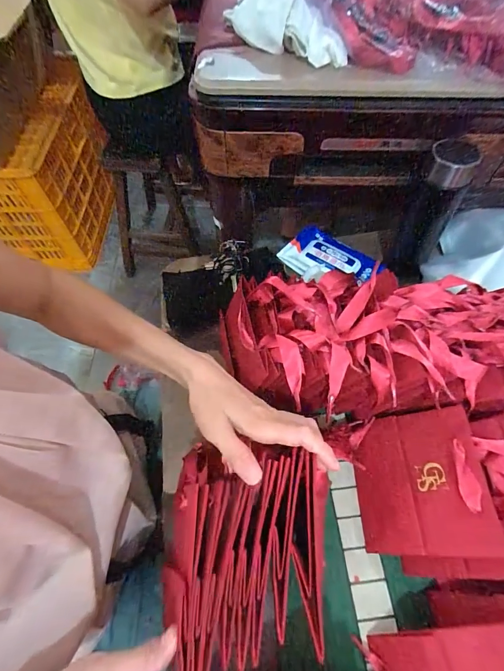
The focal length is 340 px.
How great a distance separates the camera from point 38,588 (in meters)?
0.308

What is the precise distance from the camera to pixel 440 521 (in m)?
0.354

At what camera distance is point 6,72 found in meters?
0.940

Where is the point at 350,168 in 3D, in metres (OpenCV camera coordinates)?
(0.137, -0.233, 0.463)

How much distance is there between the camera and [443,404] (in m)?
0.386

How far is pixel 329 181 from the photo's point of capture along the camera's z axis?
0.479 metres

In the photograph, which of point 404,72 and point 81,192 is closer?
point 404,72

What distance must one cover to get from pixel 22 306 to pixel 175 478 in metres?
0.267

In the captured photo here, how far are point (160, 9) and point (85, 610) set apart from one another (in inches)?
35.89

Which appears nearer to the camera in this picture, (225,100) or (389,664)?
(389,664)

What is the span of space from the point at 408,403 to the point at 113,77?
2.743 feet

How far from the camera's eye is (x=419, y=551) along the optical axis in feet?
1.179

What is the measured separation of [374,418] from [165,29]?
81.3 centimetres

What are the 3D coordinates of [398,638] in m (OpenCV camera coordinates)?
(0.142, 0.293, 0.339)

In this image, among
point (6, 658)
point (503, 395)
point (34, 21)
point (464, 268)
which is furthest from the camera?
point (34, 21)

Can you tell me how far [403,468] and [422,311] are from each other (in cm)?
17.9

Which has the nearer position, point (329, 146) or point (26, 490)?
point (26, 490)

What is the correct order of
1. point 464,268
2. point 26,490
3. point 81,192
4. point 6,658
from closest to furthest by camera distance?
point 26,490 → point 6,658 → point 464,268 → point 81,192

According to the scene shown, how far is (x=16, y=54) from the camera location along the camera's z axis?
0.905 metres

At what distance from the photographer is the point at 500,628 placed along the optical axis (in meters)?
0.312

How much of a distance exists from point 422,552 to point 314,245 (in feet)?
1.477

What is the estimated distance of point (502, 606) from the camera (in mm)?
332

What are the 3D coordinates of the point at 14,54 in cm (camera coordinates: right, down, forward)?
(-65.0, -77.1, 90.5)
